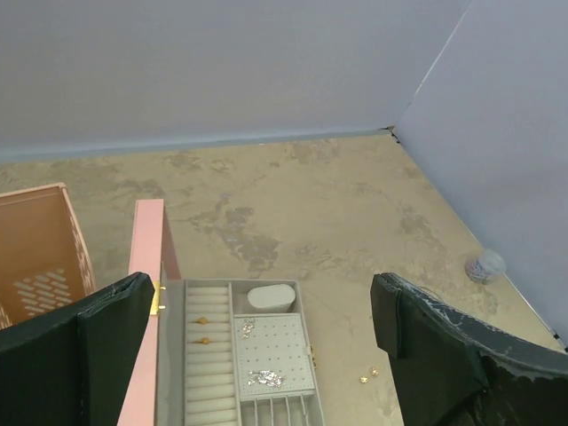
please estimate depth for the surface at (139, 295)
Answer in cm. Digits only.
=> 13.3
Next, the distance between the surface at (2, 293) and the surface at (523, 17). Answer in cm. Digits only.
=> 100.9
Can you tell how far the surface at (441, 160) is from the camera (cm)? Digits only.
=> 100.8
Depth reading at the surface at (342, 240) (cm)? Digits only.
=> 76.8
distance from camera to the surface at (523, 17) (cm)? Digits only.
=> 78.4
